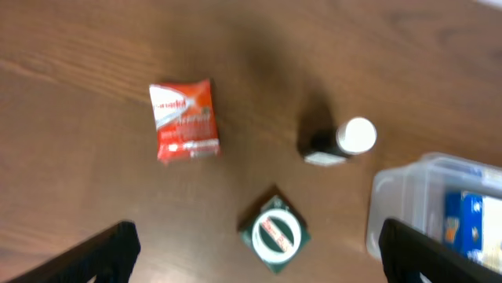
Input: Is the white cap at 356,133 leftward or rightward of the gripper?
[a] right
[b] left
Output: a
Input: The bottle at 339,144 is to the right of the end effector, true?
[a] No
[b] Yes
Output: b
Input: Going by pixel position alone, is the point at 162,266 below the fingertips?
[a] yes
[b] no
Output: a
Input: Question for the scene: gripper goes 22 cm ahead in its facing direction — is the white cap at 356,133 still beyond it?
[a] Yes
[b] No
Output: b
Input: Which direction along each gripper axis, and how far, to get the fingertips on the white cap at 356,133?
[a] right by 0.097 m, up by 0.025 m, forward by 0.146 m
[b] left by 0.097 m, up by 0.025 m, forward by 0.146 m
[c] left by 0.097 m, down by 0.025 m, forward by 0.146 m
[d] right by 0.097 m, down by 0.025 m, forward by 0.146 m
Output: d
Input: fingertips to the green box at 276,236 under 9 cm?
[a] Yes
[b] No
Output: b
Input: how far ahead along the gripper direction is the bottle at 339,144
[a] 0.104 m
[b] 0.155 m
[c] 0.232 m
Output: b
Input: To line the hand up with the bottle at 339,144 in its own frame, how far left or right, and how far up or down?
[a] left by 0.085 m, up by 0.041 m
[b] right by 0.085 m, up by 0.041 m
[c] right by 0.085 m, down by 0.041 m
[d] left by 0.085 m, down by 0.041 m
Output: c
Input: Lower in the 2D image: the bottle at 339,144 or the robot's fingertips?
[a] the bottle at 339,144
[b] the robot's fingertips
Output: b
